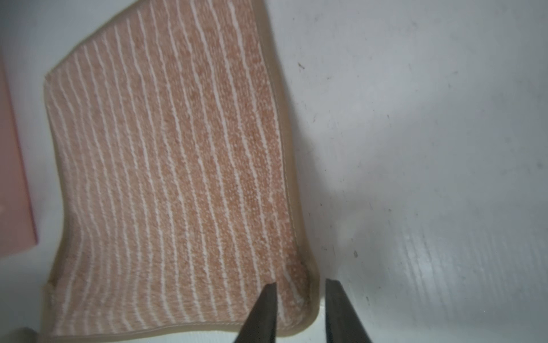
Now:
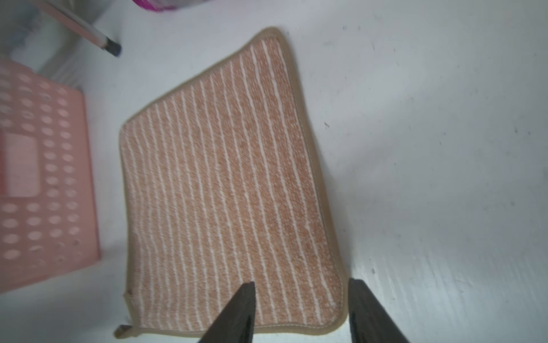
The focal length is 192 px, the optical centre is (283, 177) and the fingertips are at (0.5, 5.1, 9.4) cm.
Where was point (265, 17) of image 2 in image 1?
out of view
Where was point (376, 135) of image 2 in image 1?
[364, 77]
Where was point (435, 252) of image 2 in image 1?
[433, 231]
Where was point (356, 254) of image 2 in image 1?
[335, 234]
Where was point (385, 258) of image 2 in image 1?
[370, 239]
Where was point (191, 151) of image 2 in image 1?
[131, 107]
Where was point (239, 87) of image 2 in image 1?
[186, 15]
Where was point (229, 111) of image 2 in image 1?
[175, 50]
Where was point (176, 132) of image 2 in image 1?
[111, 83]
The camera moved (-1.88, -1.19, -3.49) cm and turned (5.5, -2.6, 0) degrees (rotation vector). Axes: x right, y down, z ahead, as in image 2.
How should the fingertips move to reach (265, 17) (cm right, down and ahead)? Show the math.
Match in image 1: out of view, so can't triangulate
Depth by eye ≈ 17.4 cm
Right of the camera ≈ -1.7 cm
Down from the camera ≈ -13.5 cm
From the fingertips = (right, down, depth) - fingertips = (-1.7, -13.5, 17.4) - (0.5, 5.1, 9.4) = (-2.2, -18.6, 8.0) cm
Would closing now pinch that exact spot? no
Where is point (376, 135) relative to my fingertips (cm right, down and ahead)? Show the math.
Match in image 1: (364, 77)
Lens distortion: small
With the camera's turn undone = (364, 77) rotated by (-5.5, 2.6, 0) degrees = (371, 98)
Parallax in y = 98 - 135 = -37 px
Pixels from centre = 98 - 177 = -79 px
Depth = (focal length * move down - pixels from centre * move ahead) / parallax = (192 * (-1.19) - (-79) * (-3.49)) / (-37) = (-228.48 - 275.71) / (-37) = -504.19 / (-37) = 13.6 cm
Right of the camera ≈ 6.5 cm
Down from the camera ≈ -2.7 cm
From the fingertips = (right, down, depth) - fingertips = (6.5, -2.7, 13.6) - (0.5, 5.1, 9.4) = (6.0, -7.8, 4.2) cm
Would closing now pinch that exact spot? no
